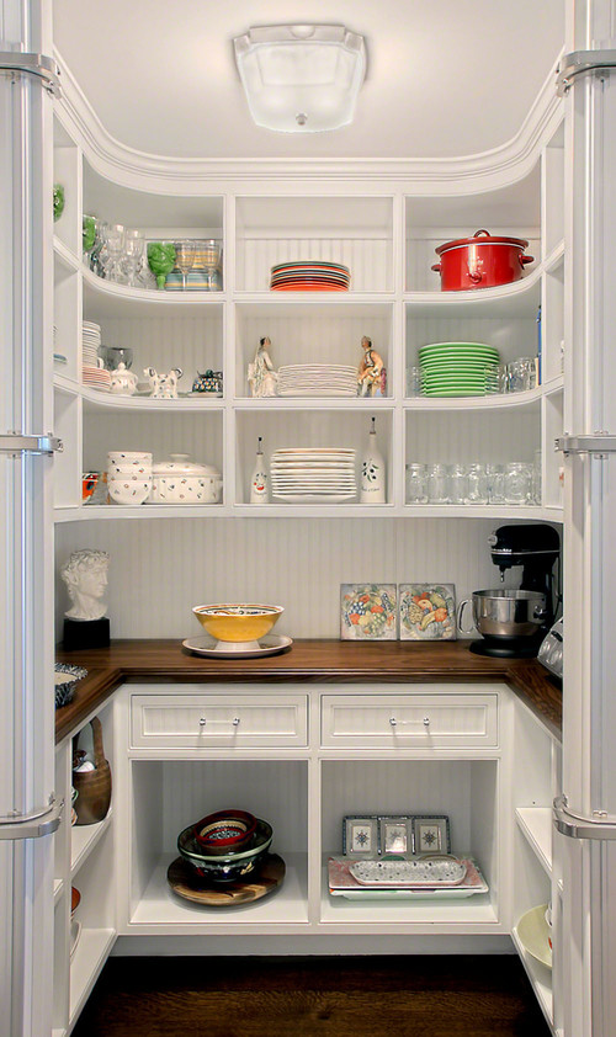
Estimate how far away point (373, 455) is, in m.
2.84
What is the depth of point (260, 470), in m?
2.86
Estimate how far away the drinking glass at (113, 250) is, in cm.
267.2
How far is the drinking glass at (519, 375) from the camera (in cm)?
274.4
